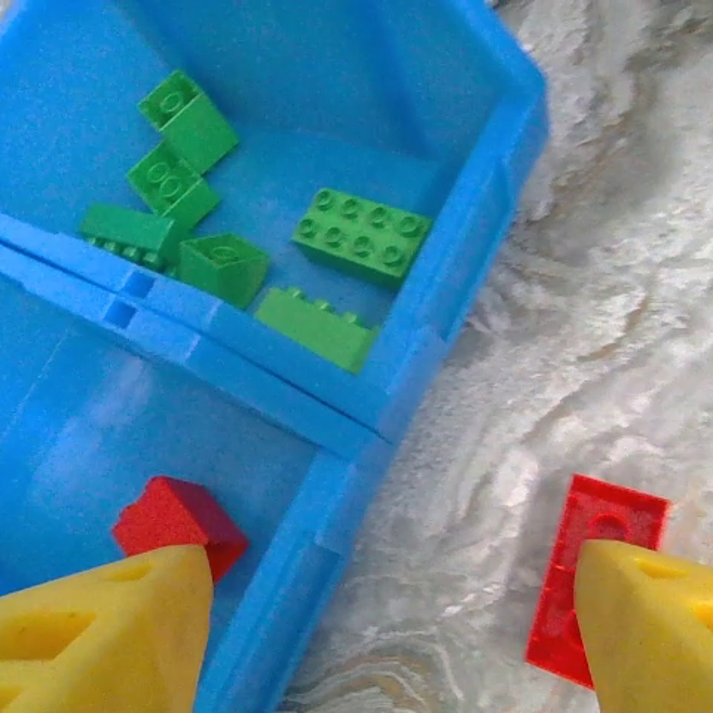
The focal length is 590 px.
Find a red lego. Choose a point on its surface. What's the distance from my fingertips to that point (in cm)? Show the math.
Where the fingertips would meet: pixel (389, 576), depth ~ 9.3 cm
Red lego: pixel (174, 513), depth ~ 23.4 cm
Forward = object depth - fingertip depth = 23.4 - 9.3 = 14.1 cm
Right of the fingertips ~ -8.5 cm
Down from the fingertips ~ 2.8 cm
Distance = sqrt(forward**2 + right**2 + down**2) = sqrt(14.1**2 + (-8.5)**2 + 2.8**2) = 16.7 cm
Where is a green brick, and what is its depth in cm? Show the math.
Pixel: (366, 238)
Opposite edges: (346, 273), (372, 202)
Size in the image = sqrt((372 - 346)**2 + (273 - 202)**2) = 76 px
Actual size ~ 3.5 cm
Depth = focal length * actual size / size in the image = 590 * 3.5 / 76 = 27.2 cm
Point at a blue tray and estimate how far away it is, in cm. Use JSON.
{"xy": [398, 103], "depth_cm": 26.4}
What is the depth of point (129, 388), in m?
0.304
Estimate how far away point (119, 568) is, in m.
0.082
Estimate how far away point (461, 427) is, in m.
0.246
